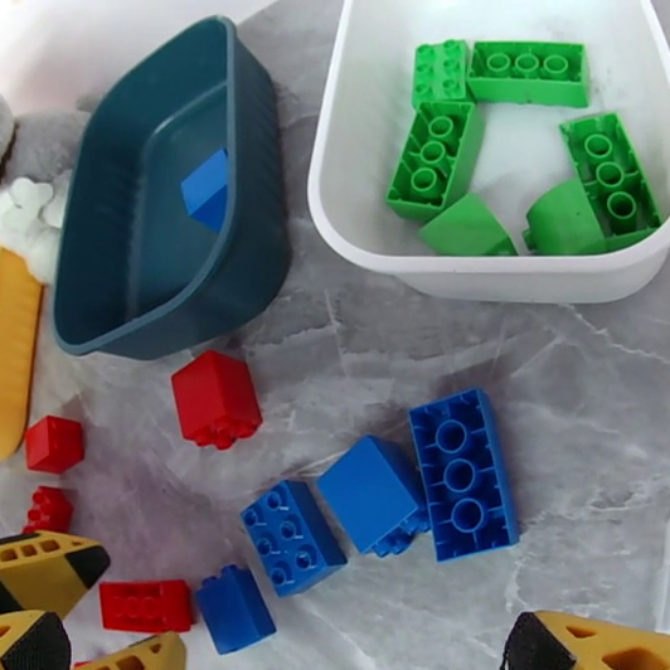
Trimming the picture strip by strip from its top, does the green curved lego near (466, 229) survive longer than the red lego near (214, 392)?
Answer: No
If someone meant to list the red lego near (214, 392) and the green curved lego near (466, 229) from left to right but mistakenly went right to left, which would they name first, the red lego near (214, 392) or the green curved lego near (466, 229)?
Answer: The green curved lego
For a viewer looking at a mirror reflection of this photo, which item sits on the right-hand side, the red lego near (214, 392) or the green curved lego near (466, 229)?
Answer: The red lego
